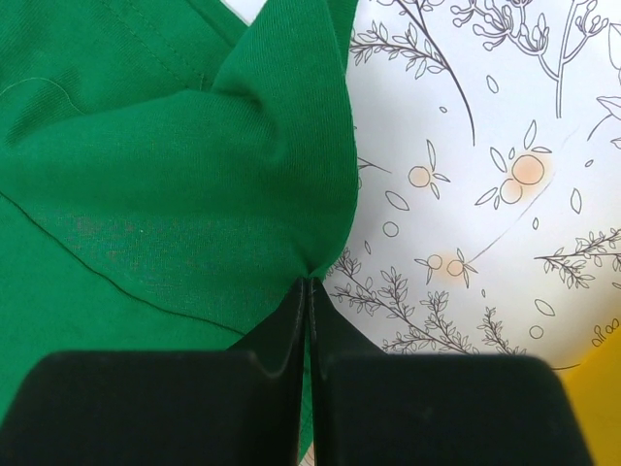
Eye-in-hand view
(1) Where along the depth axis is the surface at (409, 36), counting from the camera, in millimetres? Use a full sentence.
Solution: The estimated depth of the surface at (409, 36) from the camera is 134 mm.
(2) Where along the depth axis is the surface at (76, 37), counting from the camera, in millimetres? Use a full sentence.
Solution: The estimated depth of the surface at (76, 37) from the camera is 131 mm.
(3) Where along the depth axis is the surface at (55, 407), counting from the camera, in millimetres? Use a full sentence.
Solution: The estimated depth of the surface at (55, 407) from the camera is 31 mm.
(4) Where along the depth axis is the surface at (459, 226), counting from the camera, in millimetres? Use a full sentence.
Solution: The estimated depth of the surface at (459, 226) from the camera is 151 mm.
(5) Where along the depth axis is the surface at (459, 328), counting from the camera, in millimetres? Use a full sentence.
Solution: The estimated depth of the surface at (459, 328) from the camera is 161 mm.
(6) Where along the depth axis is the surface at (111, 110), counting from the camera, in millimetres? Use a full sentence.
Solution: The estimated depth of the surface at (111, 110) from the camera is 136 mm.
